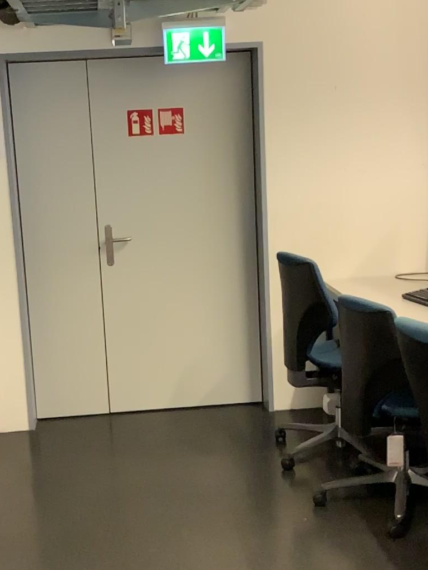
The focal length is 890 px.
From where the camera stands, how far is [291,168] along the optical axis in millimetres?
4817

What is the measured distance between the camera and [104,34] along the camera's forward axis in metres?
4.49

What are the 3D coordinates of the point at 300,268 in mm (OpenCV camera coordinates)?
(395, -78, 4106)

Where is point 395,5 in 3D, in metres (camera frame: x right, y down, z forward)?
(0.96, -1.47, 4.72)

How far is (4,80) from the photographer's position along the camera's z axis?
4636mm

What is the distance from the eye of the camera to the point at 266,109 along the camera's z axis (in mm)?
4738

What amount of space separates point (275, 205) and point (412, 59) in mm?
1061

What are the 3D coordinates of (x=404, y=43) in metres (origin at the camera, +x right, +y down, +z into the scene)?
(1.01, -1.28, 4.76)

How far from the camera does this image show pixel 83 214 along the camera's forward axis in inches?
193

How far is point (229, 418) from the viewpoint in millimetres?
4956

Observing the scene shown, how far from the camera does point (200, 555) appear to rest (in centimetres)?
335

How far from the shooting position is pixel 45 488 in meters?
4.00

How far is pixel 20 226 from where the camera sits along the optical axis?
480cm
